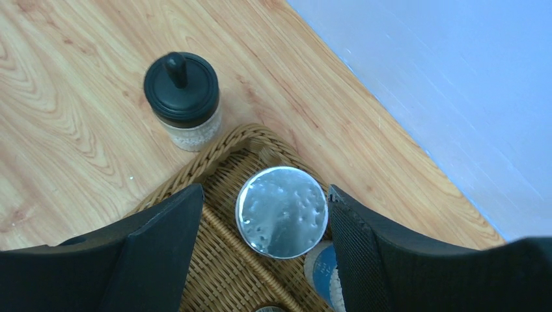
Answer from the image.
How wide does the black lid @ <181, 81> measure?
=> ~6 cm
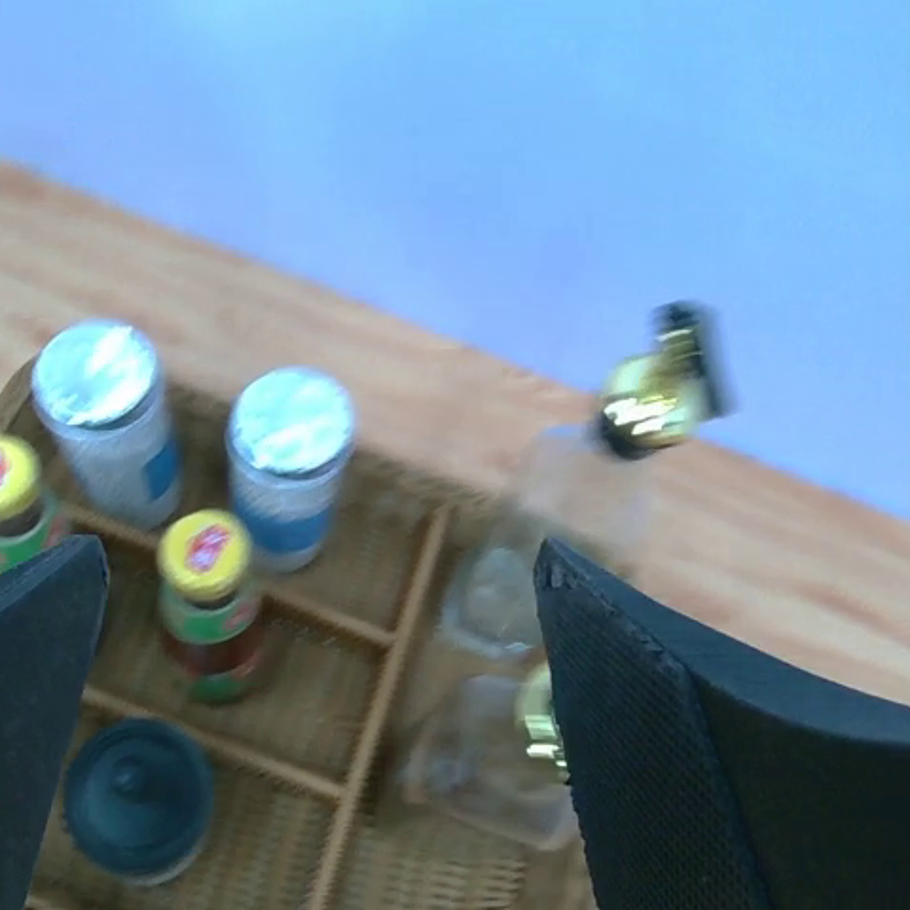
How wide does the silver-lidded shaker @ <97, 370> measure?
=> ~6 cm
